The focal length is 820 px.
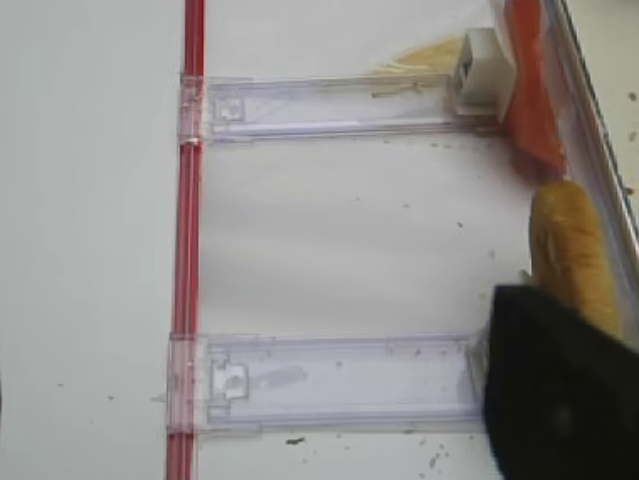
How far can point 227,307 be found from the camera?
35.2cm

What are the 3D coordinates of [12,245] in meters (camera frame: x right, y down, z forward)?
(-0.138, 0.003, 0.363)

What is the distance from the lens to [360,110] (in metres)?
0.402

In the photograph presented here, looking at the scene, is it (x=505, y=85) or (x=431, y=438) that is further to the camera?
(x=505, y=85)

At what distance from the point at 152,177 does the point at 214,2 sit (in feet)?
0.378

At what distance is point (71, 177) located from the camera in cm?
38.0

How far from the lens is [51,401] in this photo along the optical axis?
1.088 feet

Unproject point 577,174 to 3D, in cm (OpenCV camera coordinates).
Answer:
(11.5, -3.0, 38.3)

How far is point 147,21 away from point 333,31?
0.100 metres

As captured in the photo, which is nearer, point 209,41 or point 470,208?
point 470,208

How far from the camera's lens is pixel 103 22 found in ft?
1.397

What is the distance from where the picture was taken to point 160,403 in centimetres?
33.3

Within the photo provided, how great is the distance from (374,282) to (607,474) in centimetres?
26.6

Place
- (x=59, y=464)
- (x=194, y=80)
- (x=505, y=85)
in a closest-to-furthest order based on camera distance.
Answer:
1. (x=59, y=464)
2. (x=505, y=85)
3. (x=194, y=80)

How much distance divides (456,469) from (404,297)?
0.070m

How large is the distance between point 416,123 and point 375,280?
0.086 meters

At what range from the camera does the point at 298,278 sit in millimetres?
359

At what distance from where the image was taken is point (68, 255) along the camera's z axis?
0.361m

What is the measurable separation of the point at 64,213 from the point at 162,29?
11.8 centimetres

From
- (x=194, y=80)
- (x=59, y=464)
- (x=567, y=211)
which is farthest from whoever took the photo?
(x=194, y=80)

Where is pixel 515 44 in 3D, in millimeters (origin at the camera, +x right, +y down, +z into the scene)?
(84, -84, 358)

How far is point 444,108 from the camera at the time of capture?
40.3cm

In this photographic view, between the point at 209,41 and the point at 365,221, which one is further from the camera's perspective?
the point at 209,41
